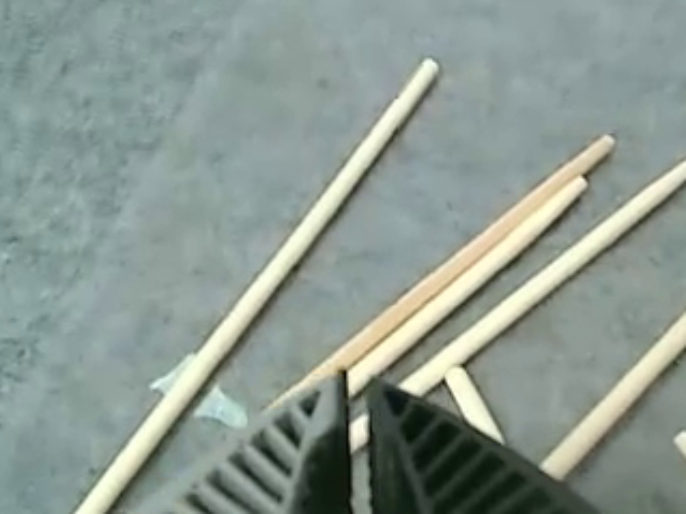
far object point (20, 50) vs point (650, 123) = Point (20, 50).
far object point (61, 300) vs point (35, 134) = Point (35, 134).
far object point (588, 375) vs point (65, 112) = Point (65, 112).
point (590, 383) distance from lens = 23.4 cm.
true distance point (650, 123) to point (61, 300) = 17.5 cm.
